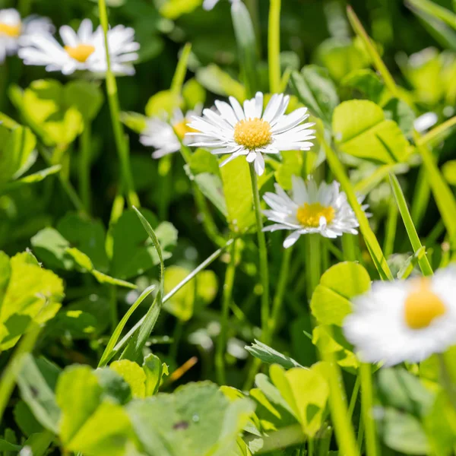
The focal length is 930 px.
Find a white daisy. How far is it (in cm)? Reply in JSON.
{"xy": [253, 128], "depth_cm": 18.4}
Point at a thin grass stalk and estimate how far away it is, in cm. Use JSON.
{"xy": [226, 317], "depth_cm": 20.1}
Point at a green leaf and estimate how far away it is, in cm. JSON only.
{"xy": [121, 327], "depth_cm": 16.7}
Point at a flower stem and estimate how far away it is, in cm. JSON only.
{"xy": [261, 258], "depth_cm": 19.0}
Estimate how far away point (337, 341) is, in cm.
16.5
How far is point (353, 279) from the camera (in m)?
0.162
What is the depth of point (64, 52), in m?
0.241
